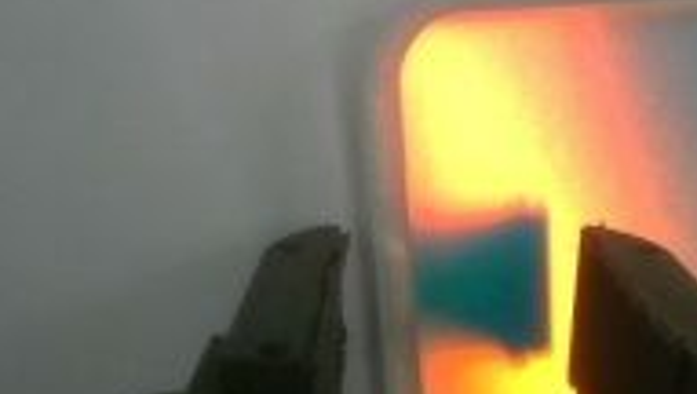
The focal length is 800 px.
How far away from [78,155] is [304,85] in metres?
0.032

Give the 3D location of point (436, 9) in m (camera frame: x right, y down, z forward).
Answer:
(0.013, -0.026, 0.113)

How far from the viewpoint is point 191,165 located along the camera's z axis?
112 mm

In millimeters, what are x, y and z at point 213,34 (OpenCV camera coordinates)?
(-18, -22, 110)

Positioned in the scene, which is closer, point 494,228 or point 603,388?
point 603,388

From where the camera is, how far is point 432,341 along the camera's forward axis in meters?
0.118

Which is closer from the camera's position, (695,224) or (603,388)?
(603,388)

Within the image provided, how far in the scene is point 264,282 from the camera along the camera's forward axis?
0.273 ft

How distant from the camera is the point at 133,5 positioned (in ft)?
0.356

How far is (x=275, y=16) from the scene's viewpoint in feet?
0.364

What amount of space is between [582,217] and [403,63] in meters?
0.036

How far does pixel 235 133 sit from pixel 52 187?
26 millimetres

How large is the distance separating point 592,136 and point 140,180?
0.066 m

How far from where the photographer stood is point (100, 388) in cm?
11.4

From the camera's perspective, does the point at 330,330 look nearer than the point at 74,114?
Yes

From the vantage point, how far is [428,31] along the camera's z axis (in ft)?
0.371

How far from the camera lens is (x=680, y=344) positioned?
7.0 centimetres

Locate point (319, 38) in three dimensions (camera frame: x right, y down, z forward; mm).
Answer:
(-4, -22, 112)

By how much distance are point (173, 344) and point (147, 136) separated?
0.030 meters

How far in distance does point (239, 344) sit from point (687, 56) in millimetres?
85

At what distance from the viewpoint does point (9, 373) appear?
0.367ft
